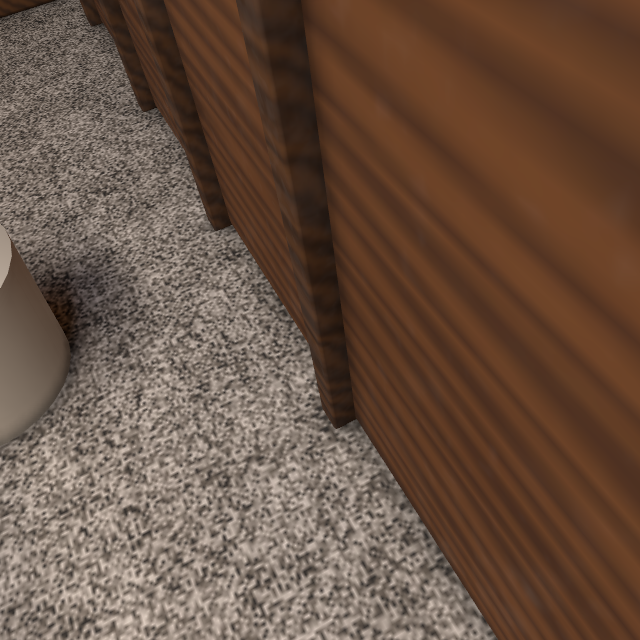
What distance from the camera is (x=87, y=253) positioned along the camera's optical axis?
1316 millimetres

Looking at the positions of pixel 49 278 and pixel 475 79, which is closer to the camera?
pixel 475 79

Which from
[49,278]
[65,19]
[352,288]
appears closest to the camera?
[352,288]

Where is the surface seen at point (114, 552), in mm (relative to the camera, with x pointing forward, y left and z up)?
(903, 304, -343)

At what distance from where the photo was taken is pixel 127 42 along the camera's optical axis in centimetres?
149.7

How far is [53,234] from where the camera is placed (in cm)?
136.8

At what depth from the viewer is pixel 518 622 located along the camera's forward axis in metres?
0.658

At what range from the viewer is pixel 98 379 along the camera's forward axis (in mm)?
1103

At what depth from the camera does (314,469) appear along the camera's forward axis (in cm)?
94.9

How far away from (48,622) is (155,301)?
0.582m

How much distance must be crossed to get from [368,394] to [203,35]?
529mm

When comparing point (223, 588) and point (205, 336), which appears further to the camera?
point (205, 336)

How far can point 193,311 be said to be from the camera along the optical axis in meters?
1.180

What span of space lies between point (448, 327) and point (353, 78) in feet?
0.666

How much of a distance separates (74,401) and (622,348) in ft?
3.217

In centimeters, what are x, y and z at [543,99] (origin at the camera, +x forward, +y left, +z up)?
(27.7, -10.1, 10.0)

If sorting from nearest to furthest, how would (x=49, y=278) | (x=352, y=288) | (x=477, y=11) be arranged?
(x=477, y=11) → (x=352, y=288) → (x=49, y=278)

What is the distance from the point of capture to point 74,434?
103.7cm

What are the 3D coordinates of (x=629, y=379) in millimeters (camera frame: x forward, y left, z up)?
(307, -156, -30)

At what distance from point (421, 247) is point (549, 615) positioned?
365 mm

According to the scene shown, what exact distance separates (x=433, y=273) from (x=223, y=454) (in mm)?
622

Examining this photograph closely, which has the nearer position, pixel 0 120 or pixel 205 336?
pixel 205 336

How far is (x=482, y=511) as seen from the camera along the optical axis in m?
0.607
